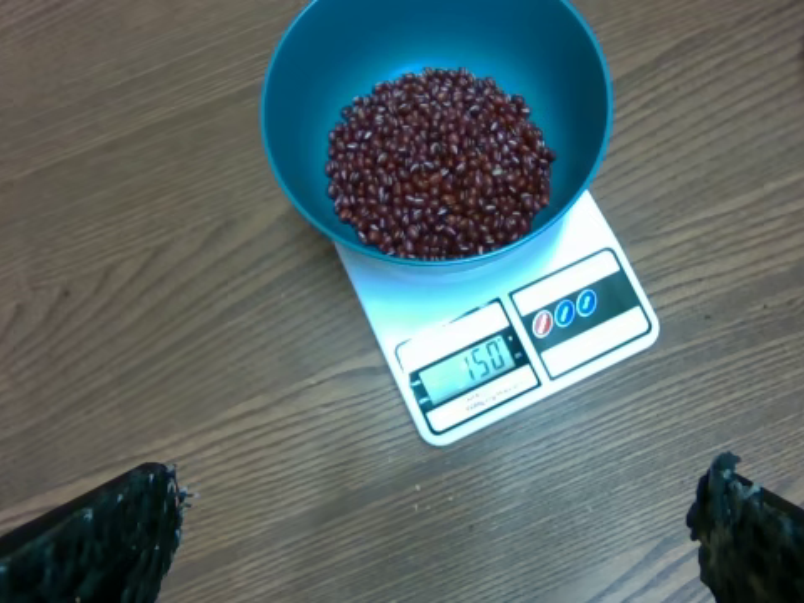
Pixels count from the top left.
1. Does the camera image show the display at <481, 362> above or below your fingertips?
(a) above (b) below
a
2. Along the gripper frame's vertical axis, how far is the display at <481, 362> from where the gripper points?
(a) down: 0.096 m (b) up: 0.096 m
a
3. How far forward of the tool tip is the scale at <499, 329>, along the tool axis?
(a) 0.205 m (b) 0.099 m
a
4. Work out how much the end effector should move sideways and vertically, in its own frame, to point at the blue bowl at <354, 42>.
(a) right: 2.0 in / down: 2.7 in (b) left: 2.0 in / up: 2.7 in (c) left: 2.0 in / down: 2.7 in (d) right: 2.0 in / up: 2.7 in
b
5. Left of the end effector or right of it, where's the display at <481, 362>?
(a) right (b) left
a
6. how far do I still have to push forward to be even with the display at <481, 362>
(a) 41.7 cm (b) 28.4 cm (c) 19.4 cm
c
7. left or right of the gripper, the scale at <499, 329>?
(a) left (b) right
b
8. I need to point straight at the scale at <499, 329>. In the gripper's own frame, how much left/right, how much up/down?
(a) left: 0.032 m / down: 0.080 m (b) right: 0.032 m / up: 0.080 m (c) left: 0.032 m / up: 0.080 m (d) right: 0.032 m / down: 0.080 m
d
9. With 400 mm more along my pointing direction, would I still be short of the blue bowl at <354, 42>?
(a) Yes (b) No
b
